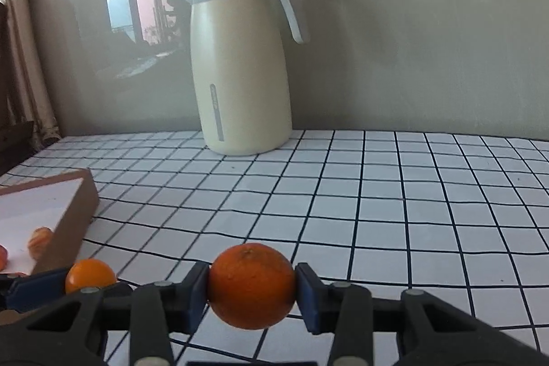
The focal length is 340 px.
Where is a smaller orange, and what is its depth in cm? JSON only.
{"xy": [88, 271], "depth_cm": 16.2}
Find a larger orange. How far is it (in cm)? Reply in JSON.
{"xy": [251, 282], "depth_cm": 11.9}
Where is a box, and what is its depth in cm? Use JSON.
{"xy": [3, 217], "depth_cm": 37.7}
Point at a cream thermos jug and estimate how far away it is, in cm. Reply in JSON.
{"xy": [236, 49], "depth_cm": 39.5}
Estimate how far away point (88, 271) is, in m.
0.162
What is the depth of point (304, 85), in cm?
51.8
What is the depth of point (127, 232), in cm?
32.9
